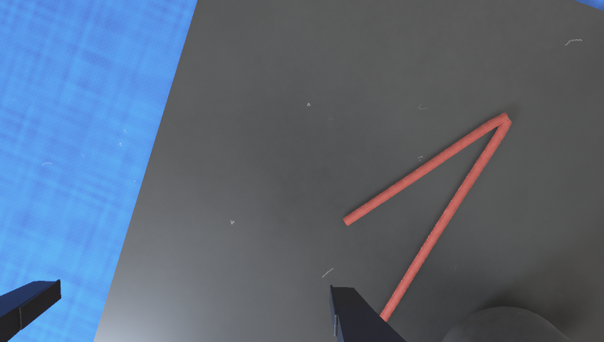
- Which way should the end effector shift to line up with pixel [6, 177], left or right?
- The answer is left.
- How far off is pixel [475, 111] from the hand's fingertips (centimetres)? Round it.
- About 19 centimetres straight-line.
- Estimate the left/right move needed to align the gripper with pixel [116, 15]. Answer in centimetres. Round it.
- About 7 centimetres to the left, I think.
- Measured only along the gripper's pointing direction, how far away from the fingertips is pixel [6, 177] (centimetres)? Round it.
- Pixel [6, 177]: 15 centimetres.
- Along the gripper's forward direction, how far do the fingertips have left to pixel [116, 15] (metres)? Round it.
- Approx. 0.15 metres.
